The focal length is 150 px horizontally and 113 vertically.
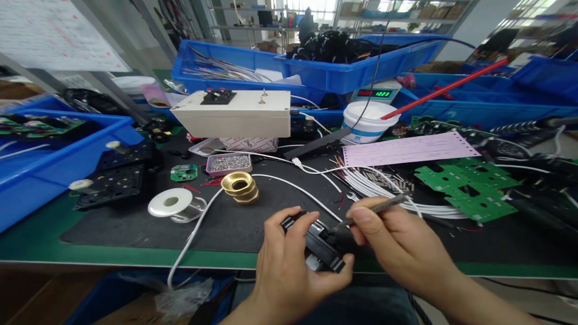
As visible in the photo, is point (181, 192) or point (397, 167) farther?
point (397, 167)

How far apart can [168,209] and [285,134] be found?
9.92 inches

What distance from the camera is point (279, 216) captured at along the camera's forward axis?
0.17 metres

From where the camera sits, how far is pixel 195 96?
0.30m

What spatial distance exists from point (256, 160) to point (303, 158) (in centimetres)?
11.9

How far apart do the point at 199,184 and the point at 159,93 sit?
387 millimetres

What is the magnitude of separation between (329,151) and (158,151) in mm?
431

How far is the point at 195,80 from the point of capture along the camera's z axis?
1.262 feet

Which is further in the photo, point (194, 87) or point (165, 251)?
point (194, 87)

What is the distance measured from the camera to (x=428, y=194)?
294mm

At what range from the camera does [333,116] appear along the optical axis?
0.46m

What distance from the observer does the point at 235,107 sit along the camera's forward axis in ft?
0.86

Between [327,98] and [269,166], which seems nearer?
[269,166]

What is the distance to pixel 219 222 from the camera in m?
0.26

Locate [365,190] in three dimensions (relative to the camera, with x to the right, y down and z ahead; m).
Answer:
(0.157, 0.077, 0.298)

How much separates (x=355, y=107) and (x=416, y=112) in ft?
0.68

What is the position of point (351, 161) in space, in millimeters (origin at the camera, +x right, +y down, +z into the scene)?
(152, -4, 360)

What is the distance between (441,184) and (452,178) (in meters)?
0.03

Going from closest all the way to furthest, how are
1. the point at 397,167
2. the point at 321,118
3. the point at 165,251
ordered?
1. the point at 165,251
2. the point at 397,167
3. the point at 321,118

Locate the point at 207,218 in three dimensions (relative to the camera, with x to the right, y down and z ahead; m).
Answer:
(-0.142, 0.130, 0.264)

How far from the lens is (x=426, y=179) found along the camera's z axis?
29.5cm

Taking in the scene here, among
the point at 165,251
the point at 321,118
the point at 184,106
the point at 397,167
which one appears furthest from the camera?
the point at 321,118

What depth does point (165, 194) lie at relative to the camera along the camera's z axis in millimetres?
242
